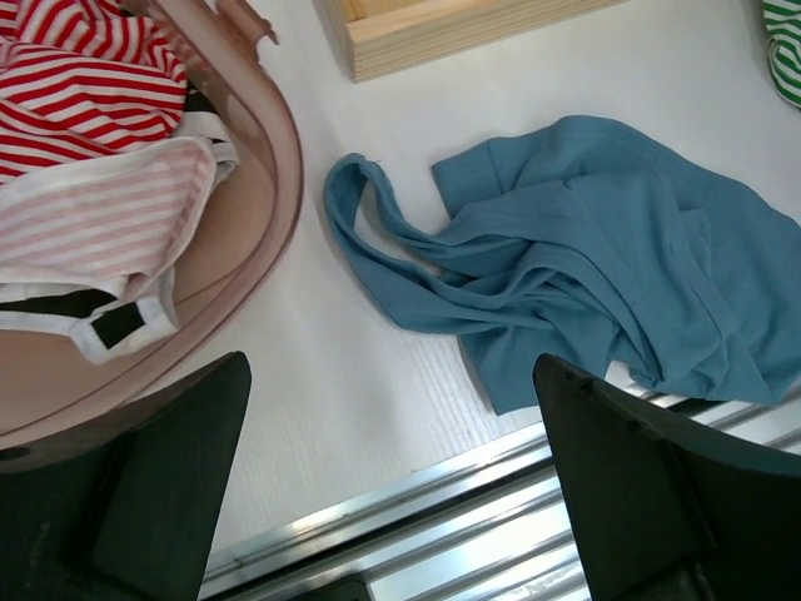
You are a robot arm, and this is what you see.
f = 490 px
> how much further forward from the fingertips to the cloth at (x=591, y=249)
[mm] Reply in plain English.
Along where the gripper points, the separation between its tips and the cloth at (x=591, y=249) is 167 mm.
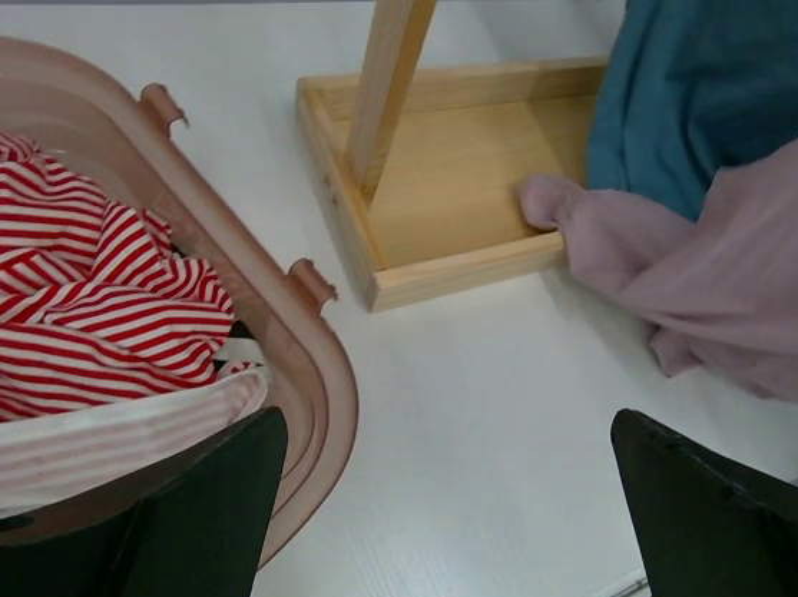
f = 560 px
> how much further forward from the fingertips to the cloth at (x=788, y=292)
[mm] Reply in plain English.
Along where the gripper points, the separation between its tips and the cloth at (x=788, y=292) is 244 mm.
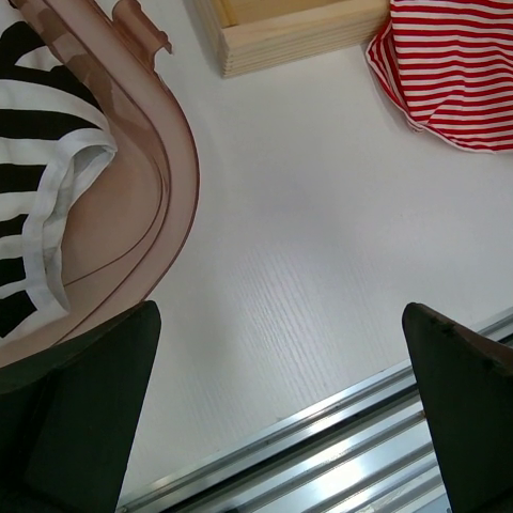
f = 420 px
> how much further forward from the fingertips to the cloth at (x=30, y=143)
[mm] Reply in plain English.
Along where the gripper points, the separation between its tips and the cloth at (x=30, y=143) is 164 mm.
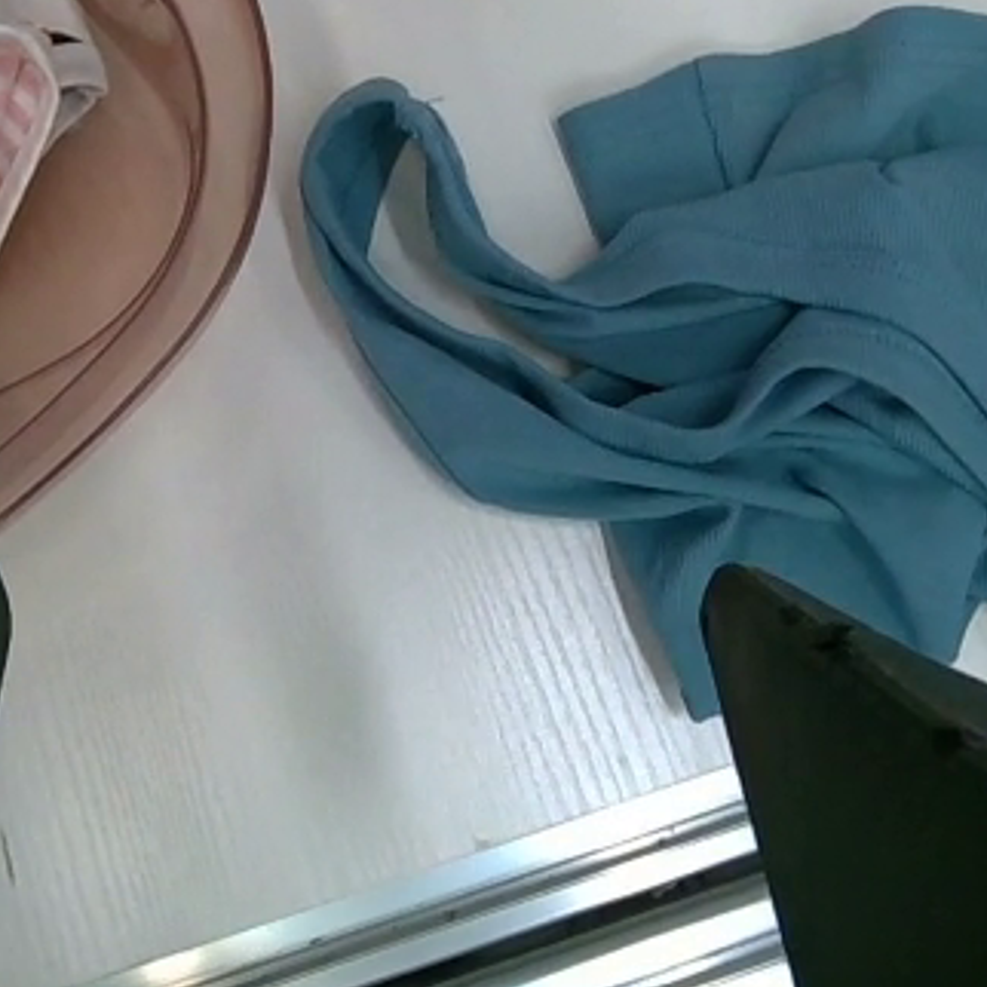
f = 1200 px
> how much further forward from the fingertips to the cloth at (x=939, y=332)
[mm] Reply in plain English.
Along where the gripper points, the separation between its tips and the cloth at (x=939, y=332) is 164 mm.
